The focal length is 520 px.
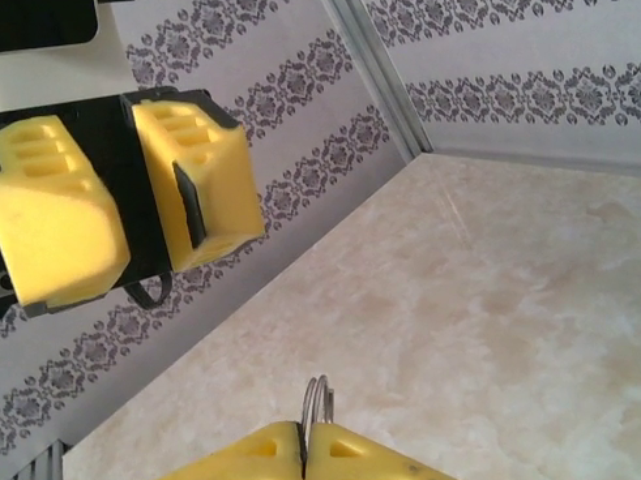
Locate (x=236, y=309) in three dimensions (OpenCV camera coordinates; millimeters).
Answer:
(-134, 112, 815)

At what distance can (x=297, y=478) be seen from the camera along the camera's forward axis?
0.228 feet

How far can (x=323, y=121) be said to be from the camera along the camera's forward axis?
818mm

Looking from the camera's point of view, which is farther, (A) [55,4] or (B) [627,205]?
(B) [627,205]

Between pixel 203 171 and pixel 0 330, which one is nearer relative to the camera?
pixel 203 171

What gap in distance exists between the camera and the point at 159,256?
194 millimetres

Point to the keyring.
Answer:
(317, 398)

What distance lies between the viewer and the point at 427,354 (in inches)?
19.39

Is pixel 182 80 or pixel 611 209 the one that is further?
pixel 182 80

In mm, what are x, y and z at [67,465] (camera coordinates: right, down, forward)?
(-339, 301, 661)

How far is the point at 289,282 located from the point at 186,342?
0.194 m

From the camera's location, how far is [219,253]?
14.9 cm

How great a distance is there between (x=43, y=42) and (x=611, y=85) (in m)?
0.547

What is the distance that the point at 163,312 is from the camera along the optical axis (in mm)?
760

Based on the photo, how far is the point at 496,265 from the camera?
542 mm

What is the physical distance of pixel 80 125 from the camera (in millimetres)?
175

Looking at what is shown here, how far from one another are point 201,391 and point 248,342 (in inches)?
3.41

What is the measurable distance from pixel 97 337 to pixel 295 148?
0.409 meters
